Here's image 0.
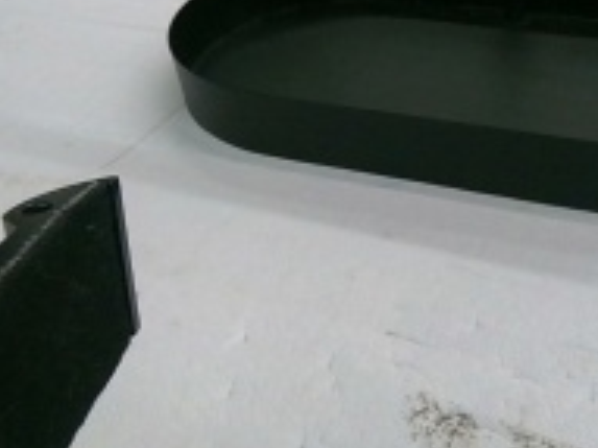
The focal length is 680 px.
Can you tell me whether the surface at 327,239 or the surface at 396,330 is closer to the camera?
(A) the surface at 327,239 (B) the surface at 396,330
(B)
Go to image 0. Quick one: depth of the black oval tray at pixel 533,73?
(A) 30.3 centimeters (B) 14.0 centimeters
(A)
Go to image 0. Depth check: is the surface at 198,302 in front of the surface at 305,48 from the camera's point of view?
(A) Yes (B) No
(A)
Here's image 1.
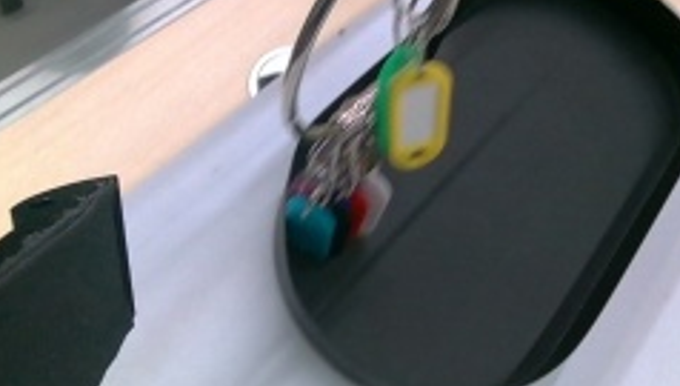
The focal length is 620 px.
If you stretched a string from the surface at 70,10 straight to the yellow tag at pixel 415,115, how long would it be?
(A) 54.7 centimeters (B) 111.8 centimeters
(B)
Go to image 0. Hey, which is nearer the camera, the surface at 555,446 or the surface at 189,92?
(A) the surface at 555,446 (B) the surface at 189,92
(A)
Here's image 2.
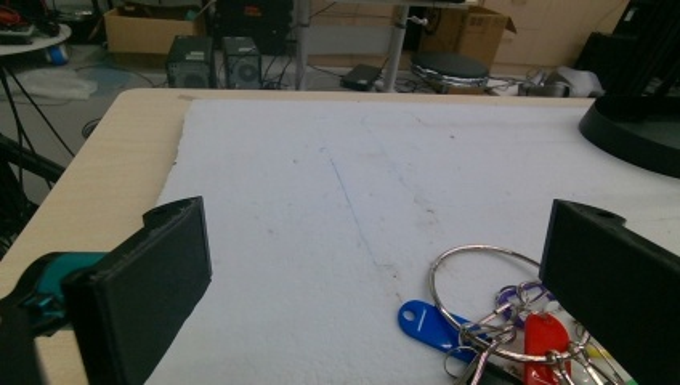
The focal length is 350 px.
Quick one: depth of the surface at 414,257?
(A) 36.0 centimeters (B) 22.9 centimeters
(B)
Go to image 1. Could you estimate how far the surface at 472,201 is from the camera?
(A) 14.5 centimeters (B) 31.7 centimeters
(B)
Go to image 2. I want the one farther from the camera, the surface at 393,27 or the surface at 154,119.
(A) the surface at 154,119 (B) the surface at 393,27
(B)
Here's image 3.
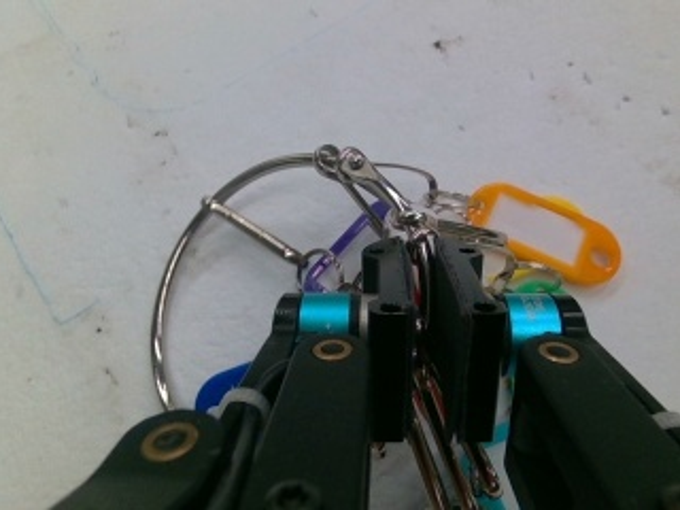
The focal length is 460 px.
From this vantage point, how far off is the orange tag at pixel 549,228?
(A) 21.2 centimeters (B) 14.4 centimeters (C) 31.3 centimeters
(B)
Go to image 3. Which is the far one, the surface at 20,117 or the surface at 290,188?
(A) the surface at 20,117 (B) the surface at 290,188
(A)
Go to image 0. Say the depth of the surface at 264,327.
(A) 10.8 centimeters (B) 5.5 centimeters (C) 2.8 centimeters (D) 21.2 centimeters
(D)
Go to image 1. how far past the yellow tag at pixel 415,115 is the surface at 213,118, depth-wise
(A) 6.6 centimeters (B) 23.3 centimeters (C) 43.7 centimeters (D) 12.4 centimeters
(D)
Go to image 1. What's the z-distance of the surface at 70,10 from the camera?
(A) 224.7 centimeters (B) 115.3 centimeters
(B)
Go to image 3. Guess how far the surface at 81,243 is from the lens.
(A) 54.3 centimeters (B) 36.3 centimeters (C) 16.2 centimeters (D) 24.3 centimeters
(C)
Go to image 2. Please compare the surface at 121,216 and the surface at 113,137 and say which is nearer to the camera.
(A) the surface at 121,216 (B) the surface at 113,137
(A)
